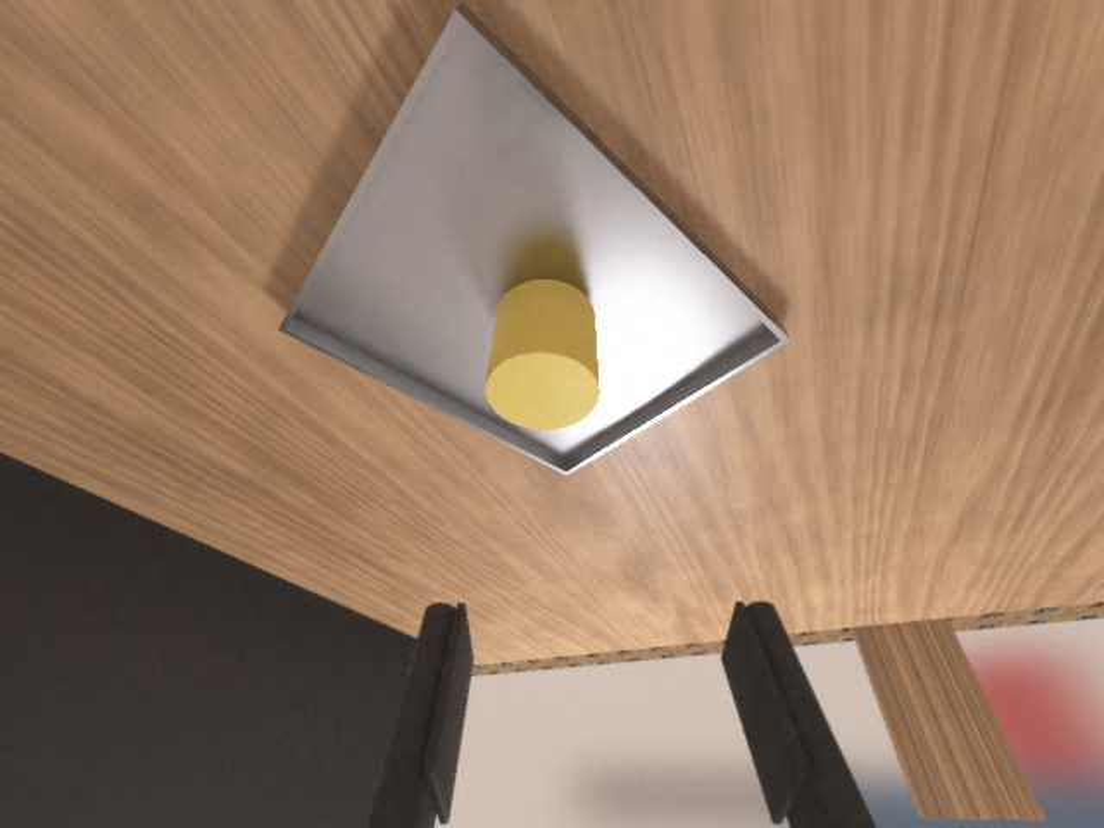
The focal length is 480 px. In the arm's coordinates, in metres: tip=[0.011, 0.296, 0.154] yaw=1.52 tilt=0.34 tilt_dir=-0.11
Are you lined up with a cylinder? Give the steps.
Cylinder: at (544, 356)
Going straight down, the gripper lands at: (584, 265)
Gap right in the picture ≈ -0.018 m
Gap up in the picture ≈ -0.010 m
Picture right, in the arm's axes = (cos(yaw), sin(yaw)) = (cos(1.52), sin(1.52)) = (0.051, 0.999)
Picture up, in the arm's axes = (-sin(yaw), cos(yaw)) = (-0.999, 0.051)
Move = gap right × picture right + gap up × picture up = -0.018 × (0.051, 0.999) + (-0.010) × (-0.999, 0.051) = (0.009, -0.018) m
Goal = tip + move = (0.011, 0.296) + (0.009, -0.018) = (0.020, 0.278) m
Length of the move = √(0.009² + (-0.018)²) = 0.02012 m
Lined up (within 0.02 m)? 0.02012 ≥ 0.02, so no
